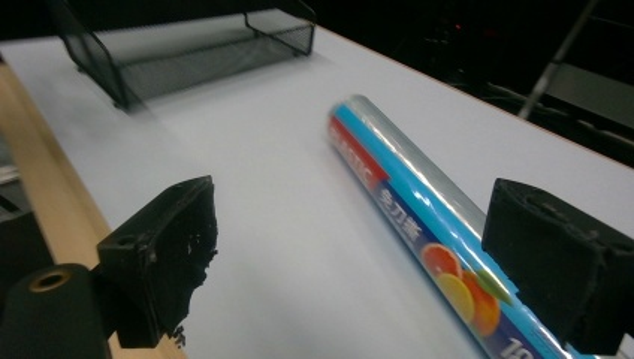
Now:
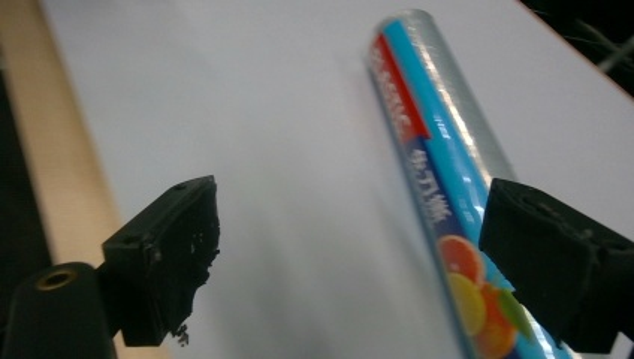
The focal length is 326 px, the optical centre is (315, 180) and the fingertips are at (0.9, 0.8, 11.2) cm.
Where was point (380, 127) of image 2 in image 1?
[351, 184]
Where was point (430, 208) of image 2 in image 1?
[407, 230]
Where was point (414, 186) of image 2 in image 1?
[390, 219]
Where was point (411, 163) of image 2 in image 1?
[382, 202]
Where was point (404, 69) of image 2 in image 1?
[357, 135]
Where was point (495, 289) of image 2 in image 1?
[473, 274]
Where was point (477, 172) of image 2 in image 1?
[434, 195]
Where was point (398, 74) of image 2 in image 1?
[353, 139]
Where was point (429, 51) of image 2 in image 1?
[371, 120]
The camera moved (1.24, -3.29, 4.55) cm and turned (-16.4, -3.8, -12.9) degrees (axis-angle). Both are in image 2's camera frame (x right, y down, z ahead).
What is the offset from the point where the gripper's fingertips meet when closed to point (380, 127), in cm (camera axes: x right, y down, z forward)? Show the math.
In image 1: (351, 184)
Lens distortion: small
Corrected for the turn = (351, 184) rotated by (16.4, 3.8, 12.9) degrees = (384, 100)
Shift in y = 100 - 127 = -27 px
Pixels from centre = 100 - 180 = -80 px
Depth = (focal length * move down - pixels from centre * move ahead) / shift = (326 * (-3.29) - (-80) * 4.55) / (-27) = (-1072.54 - (-364)) / (-27) = -708.54 / (-27) = 26.2 cm
Right of the camera = (x - centre x) * depth / focal length = (380 - 315) * 26.2 / 326 = 5.2 cm
Down from the camera = (y - centre y) * depth / focal length = (127 - 180) * 26.2 / 326 = -4.3 cm
Offset = (right, down, depth) - fingertips = (5.2, -4.3, 26.2) - (0.9, 0.8, 11.2) = (4.3, -5.1, 15.0) cm
Would the fingertips close on that exact spot? no
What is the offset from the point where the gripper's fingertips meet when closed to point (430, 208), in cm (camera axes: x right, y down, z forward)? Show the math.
In image 1: (407, 230)
Lens distortion: small
Corrected for the turn = (407, 230) rotated by (16.4, 3.8, 12.9) degrees = (426, 159)
Shift in y = 159 - 208 = -49 px
Pixels from centre = 159 - 180 = -21 px
Depth = (focal length * move down - pixels from centre * move ahead) / shift = (326 * (-3.29) - (-21) * 4.55) / (-49) = (-1072.54 - (-95.55)) / (-49) = -976.99 / (-49) = 19.9 cm
Right of the camera = (x - centre x) * depth / focal length = (430 - 315) * 19.9 / 326 = 7.0 cm
Down from the camera = (y - centre y) * depth / focal length = (208 - 180) * 19.9 / 326 = 1.7 cm
Offset = (right, down, depth) - fingertips = (7.0, 1.7, 19.9) - (0.9, 0.8, 11.2) = (6.1, 0.9, 8.7) cm
Would the fingertips close on that exact spot? no
